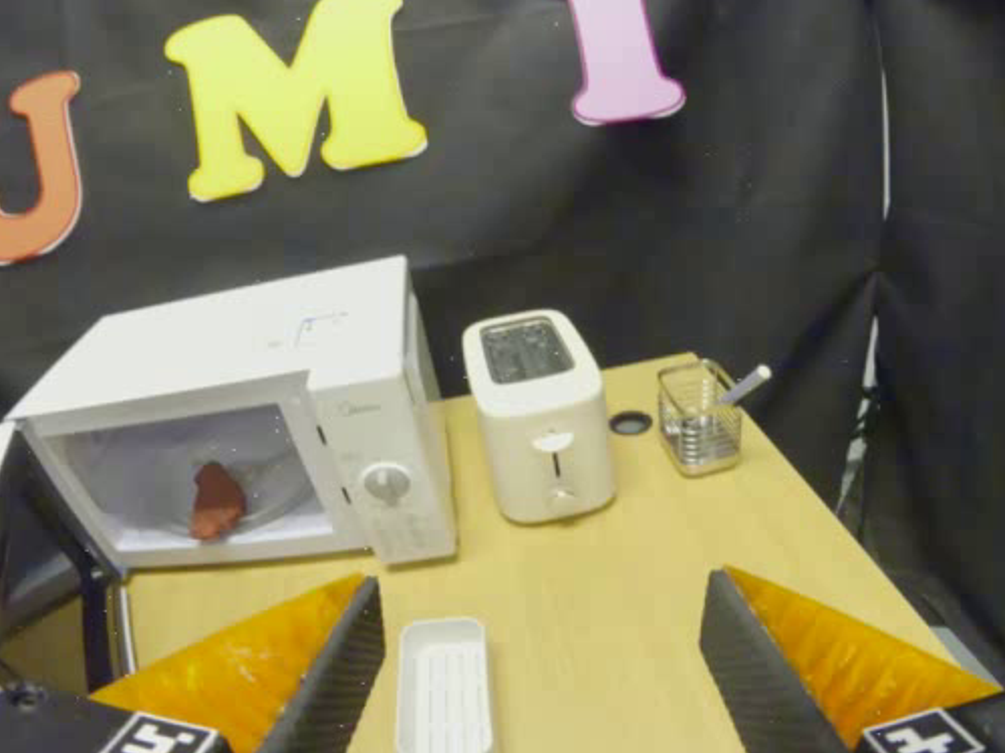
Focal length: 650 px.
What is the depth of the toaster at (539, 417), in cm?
62.5
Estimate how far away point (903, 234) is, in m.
0.967
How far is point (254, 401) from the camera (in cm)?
52.2
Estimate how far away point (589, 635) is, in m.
0.506
